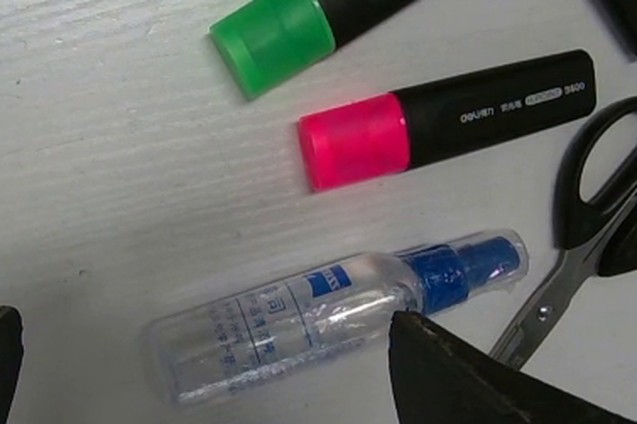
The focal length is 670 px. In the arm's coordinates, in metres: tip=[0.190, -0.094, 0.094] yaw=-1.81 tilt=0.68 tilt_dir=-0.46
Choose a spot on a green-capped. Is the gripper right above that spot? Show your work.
Green-capped: pixel (277, 36)
Where the gripper would land: (169, 244)
Error right in the image: about 0.033 m
Error up in the image: about 0.069 m
Image right, in the arm's axes = (cos(yaw), sin(yaw)) = (cos(-1.81), sin(-1.81)) = (-0.237, -0.972)
Image up, in the arm's axes = (-sin(yaw), cos(yaw)) = (0.972, -0.237)
Move = error right * image right + error up * image up = 0.033 * (-0.237, -0.972) + 0.069 * (0.972, -0.237) = (0.059, -0.048) m
Goal = tip + move = (0.190, -0.094) + (0.059, -0.048) = (0.249, -0.142) m
Distance to move = sqrt(0.059^2 + (-0.048)^2) = 0.076 m
Lined up (within 0.02 m)? 0.076 >= 0.02, so no
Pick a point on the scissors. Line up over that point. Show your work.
Scissors: pixel (597, 230)
Where the gripper would land: (169, 244)
Error right in the image: about 0.160 m
Error up in the image: about 0.002 m
Image right, in the arm's axes = (cos(yaw), sin(yaw)) = (cos(-1.81), sin(-1.81)) = (-0.237, -0.972)
Image up, in the arm's axes = (-sin(yaw), cos(yaw)) = (0.972, -0.237)
Move = error right * image right + error up * image up = 0.160 * (-0.237, -0.972) + 0.002 * (0.972, -0.237) = (-0.036, -0.156) m
Goal = tip + move = (0.190, -0.094) + (-0.036, -0.156) = (0.154, -0.250) m
Distance to move = sqrt((-0.036)^2 + (-0.156)^2) = 0.160 m
Lined up before moving (within 0.02 m)? 0.160 >= 0.02, so no
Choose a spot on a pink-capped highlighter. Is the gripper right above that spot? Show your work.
Pink-capped highlighter: pixel (409, 129)
Where the gripper would land: (169, 244)
Error right in the image: about 0.078 m
Error up in the image: about 0.040 m
Image right, in the arm's axes = (cos(yaw), sin(yaw)) = (cos(-1.81), sin(-1.81)) = (-0.237, -0.972)
Image up, in the arm's axes = (-sin(yaw), cos(yaw)) = (0.972, -0.237)
Move = error right * image right + error up * image up = 0.078 * (-0.237, -0.972) + 0.040 * (0.972, -0.237) = (0.020, -0.085) m
Goal = tip + move = (0.190, -0.094) + (0.020, -0.085) = (0.210, -0.179) m
Distance to move = sqrt(0.020^2 + (-0.085)^2) = 0.087 m
Lined up (within 0.02 m)? 0.087 >= 0.02, so no
